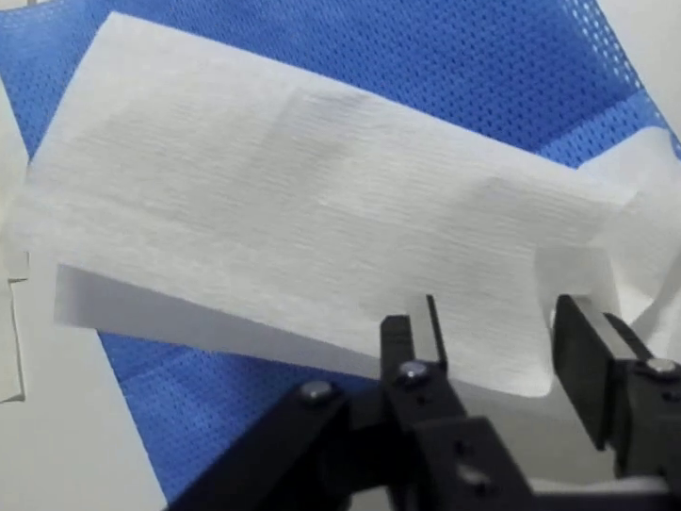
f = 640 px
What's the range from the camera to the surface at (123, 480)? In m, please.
0.312 metres

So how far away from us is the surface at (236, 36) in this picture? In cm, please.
28.0 centimetres

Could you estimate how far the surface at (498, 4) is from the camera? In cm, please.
22.6 centimetres

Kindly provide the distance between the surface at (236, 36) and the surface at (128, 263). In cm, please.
13.3 centimetres

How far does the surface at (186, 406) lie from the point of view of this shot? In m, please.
0.266 metres

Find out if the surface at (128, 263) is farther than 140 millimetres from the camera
yes

